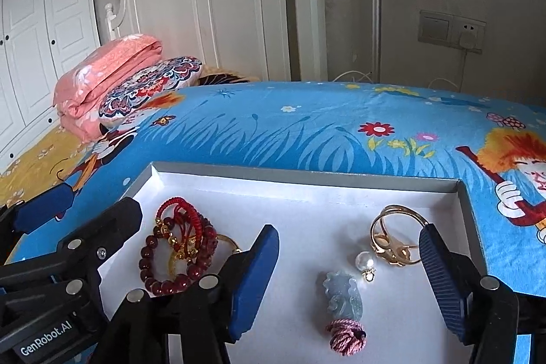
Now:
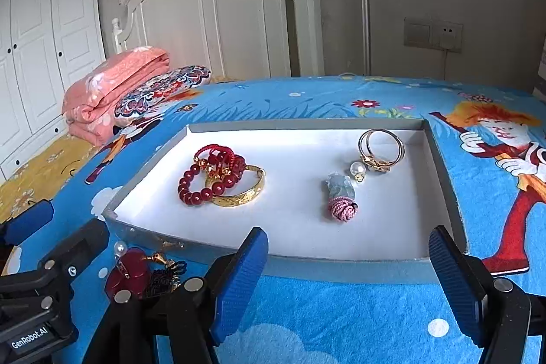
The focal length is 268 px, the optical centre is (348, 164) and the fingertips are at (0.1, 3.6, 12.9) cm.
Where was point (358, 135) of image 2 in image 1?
[368, 202]
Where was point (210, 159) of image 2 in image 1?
[175, 220]
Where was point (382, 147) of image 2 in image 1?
[401, 227]
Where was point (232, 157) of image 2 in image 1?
[199, 224]
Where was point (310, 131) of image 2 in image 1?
[305, 186]
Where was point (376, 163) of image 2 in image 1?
[392, 252]
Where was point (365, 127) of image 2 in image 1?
[378, 187]
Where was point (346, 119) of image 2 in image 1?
[352, 168]
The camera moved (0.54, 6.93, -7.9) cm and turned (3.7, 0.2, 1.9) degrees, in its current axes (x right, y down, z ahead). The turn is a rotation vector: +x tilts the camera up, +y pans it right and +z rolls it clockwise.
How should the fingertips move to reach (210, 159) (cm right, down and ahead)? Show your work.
Match in image 1: (175, 220)
Lens distortion: too large to triangulate
Depth ≈ 25.4 cm
Right of the camera ≈ -14.5 cm
Down from the camera ≈ -0.5 cm
Offset = (right, down, depth) - fingertips = (-14.5, -0.5, 25.4) - (0.1, 3.6, 12.9) = (-14.6, -4.1, 12.5) cm
Between the fingers? no
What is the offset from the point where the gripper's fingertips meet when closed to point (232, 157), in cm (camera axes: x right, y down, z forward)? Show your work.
Match in image 1: (199, 224)
Lens distortion: too large to triangulate
Depth ≈ 24.1 cm
Right of the camera ≈ -11.2 cm
Down from the camera ≈ -0.7 cm
Offset = (right, down, depth) - fingertips = (-11.2, -0.7, 24.1) - (0.1, 3.6, 12.9) = (-11.3, -4.3, 11.2) cm
Between the fingers? no
